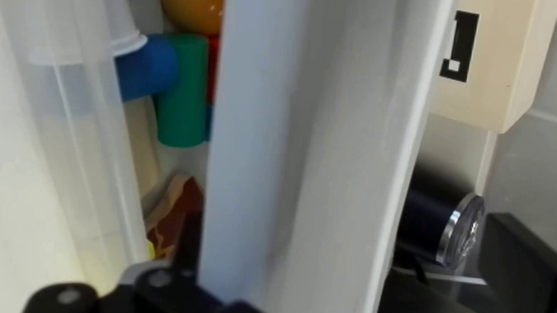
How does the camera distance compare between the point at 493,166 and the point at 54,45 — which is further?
the point at 493,166

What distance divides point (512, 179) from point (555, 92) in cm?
10.5

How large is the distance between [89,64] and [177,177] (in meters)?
0.129

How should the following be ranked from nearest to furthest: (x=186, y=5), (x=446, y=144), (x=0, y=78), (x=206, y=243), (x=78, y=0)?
(x=206, y=243) → (x=78, y=0) → (x=0, y=78) → (x=186, y=5) → (x=446, y=144)

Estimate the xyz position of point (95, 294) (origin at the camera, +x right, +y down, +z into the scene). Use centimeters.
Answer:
(-4.0, 3.0, 10.8)

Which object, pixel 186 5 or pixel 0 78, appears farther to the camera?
pixel 186 5

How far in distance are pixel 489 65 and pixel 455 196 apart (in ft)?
0.475

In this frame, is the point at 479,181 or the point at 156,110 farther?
the point at 479,181

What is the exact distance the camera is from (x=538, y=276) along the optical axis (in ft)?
0.430

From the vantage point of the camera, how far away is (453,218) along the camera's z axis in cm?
50.8

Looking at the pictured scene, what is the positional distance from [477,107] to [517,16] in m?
0.083

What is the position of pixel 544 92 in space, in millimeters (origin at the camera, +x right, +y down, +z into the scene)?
(233, -55, 462)

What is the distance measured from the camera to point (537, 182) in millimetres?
508

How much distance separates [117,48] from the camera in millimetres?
216

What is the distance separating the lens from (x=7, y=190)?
0.816 feet

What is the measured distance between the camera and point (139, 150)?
286 mm

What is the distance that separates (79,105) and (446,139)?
1.254 feet

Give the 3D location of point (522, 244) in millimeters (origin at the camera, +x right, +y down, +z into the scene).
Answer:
(65, 24, 138)

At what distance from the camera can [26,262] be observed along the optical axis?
271mm

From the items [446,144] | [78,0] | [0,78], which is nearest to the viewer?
[78,0]

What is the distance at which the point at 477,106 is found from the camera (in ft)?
1.479

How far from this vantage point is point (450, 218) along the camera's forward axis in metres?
0.508
